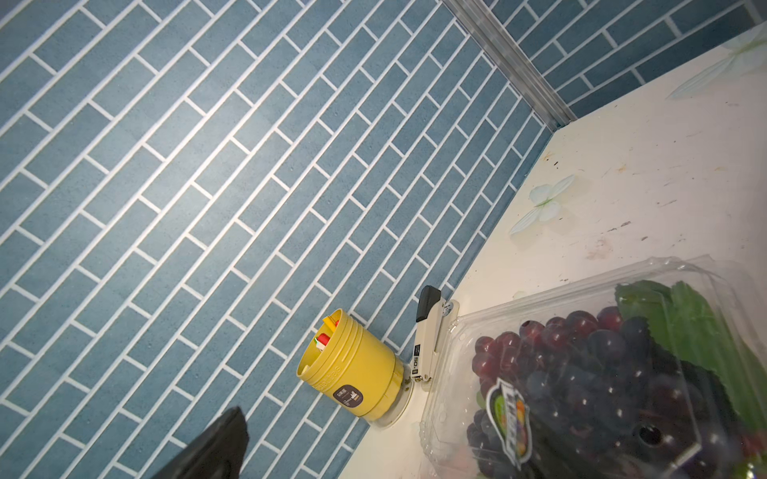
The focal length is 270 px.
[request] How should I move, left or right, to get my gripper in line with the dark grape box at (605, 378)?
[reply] Right.
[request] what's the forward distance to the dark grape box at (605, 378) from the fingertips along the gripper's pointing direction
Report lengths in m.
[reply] 0.039 m.
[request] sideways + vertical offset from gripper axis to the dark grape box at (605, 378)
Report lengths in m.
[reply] 0.124 m right, then 0.031 m down.
